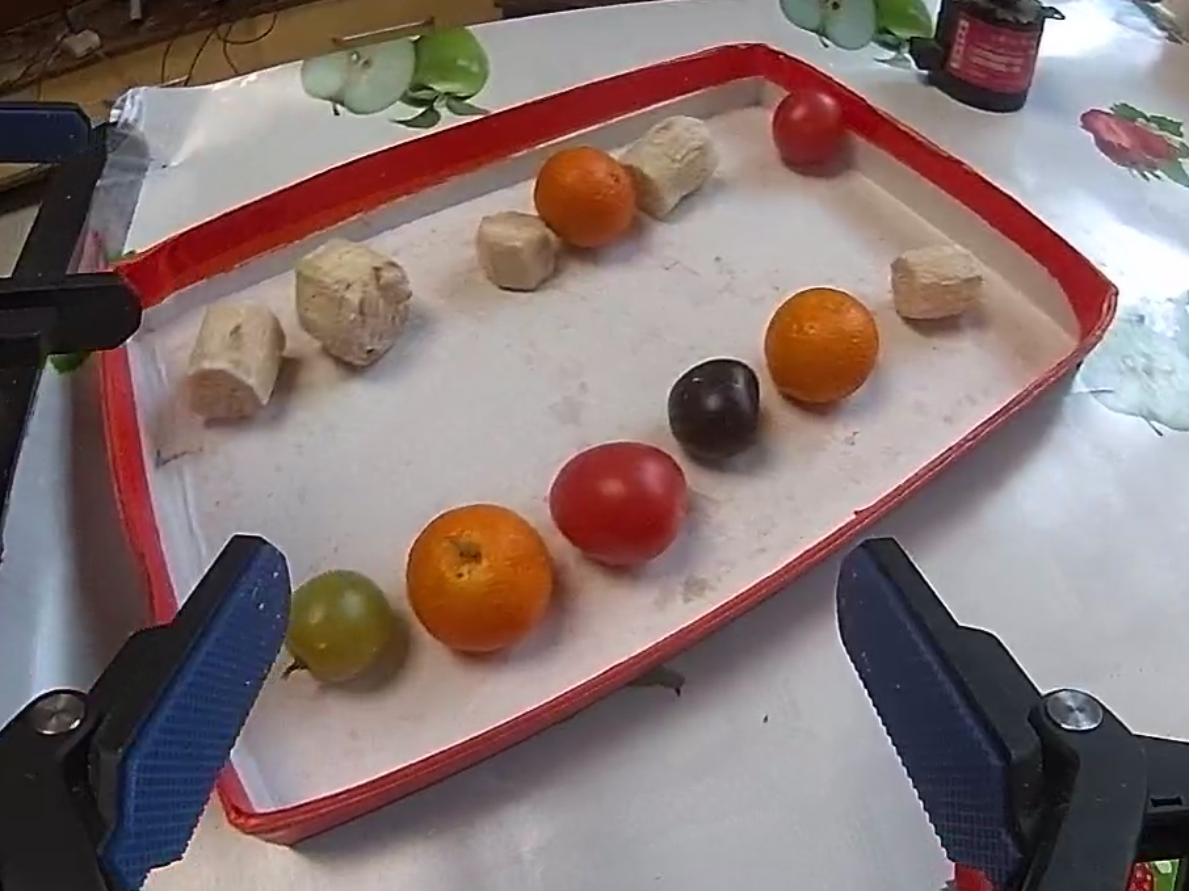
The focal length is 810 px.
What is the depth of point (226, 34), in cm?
158.3
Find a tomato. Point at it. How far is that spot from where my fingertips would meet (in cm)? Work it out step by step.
Where the fingertips would meet: pixel (565, 550), depth ≈ 12.9 cm
Tomato: pixel (621, 499), depth ≈ 19.0 cm
Ahead = object depth − fingertip depth = 19.0 − 12.9 = 6.1 cm
Right of the fingertips ≈ 1.4 cm
Down from the fingertips ≈ 0.4 cm
Distance = √(ahead² + right² + down²) = √(6.1² + 1.4² + 0.4²) = 6.3 cm
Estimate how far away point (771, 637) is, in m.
0.188
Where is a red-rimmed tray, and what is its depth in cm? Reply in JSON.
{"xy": [490, 386], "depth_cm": 24.8}
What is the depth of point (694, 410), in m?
0.217
